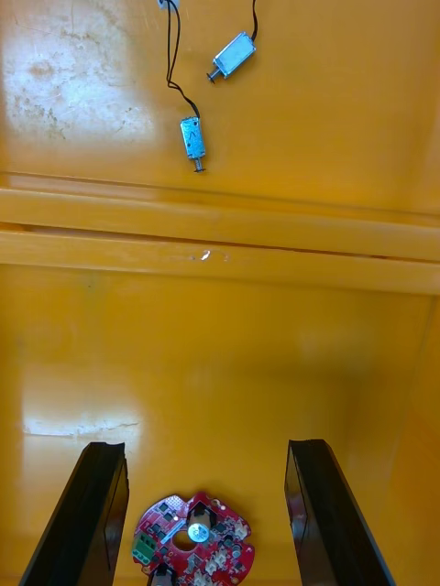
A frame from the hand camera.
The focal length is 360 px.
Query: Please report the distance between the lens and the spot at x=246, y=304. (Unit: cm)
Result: 23.2
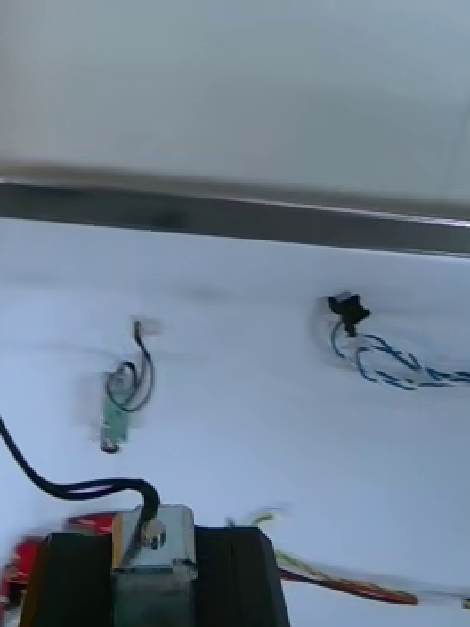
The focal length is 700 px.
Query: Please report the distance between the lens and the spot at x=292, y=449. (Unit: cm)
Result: 28.0
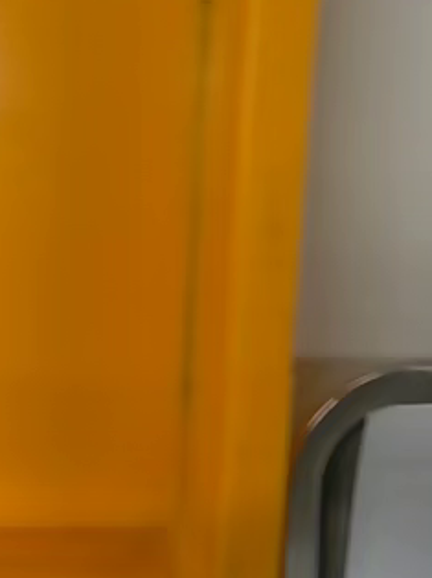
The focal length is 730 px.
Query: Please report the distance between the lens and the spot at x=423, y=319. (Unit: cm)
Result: 24.8
